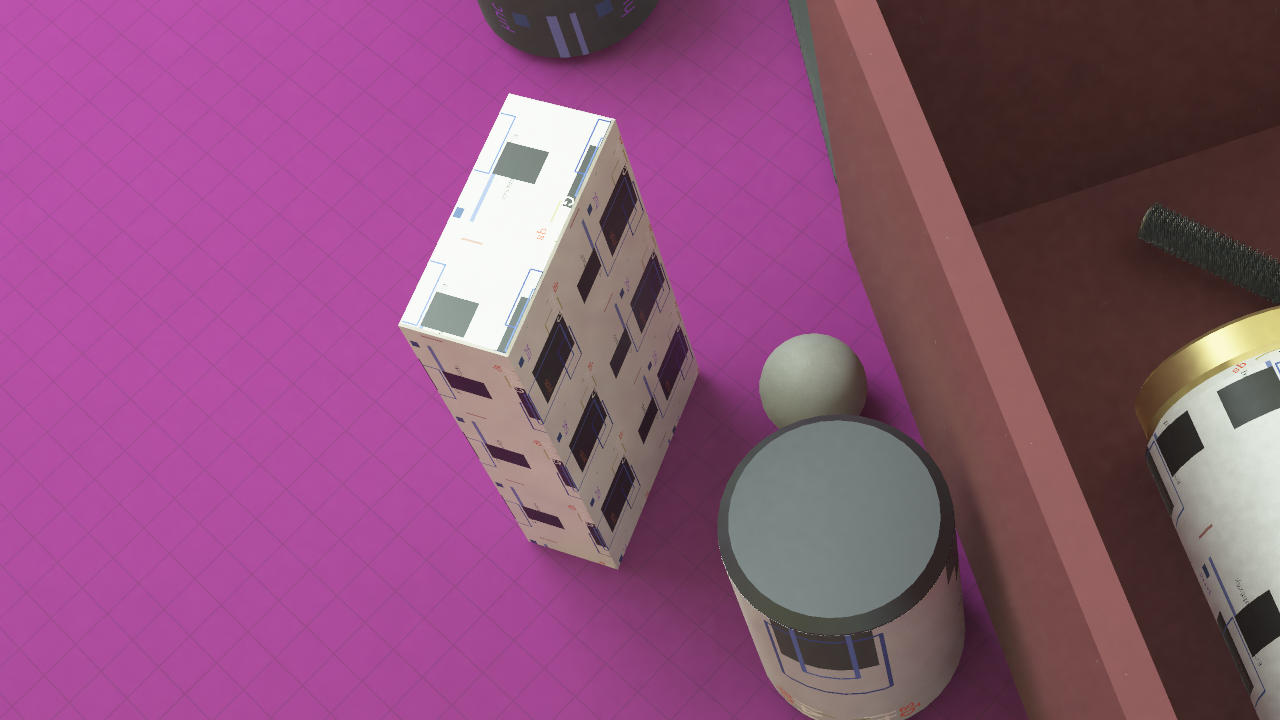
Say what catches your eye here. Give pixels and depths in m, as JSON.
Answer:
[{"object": "box", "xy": [556, 329], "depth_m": 0.632}, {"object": "can", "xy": [846, 567], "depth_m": 0.626}]

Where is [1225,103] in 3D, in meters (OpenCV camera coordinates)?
(0.219, -0.096, 0.764)

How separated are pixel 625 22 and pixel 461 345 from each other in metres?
0.283

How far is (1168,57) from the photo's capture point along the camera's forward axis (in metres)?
0.727

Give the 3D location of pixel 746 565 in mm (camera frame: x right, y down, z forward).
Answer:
(33, 64, 632)

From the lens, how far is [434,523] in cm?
78.0

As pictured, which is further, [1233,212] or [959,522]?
[1233,212]

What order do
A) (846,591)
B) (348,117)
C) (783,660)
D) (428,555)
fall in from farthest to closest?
(348,117) > (428,555) > (783,660) > (846,591)

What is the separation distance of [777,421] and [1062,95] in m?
0.155

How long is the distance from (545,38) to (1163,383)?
1.006 feet

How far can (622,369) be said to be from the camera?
0.702m

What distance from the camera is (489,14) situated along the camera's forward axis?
0.857 meters

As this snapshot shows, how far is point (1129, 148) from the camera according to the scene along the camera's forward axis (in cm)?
77.4

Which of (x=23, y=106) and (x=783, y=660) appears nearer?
(x=783, y=660)

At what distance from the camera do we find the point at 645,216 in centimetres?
68.2

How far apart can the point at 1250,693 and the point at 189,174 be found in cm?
48.4

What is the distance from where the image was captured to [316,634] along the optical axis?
76.7 cm

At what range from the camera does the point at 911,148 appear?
56.0 cm
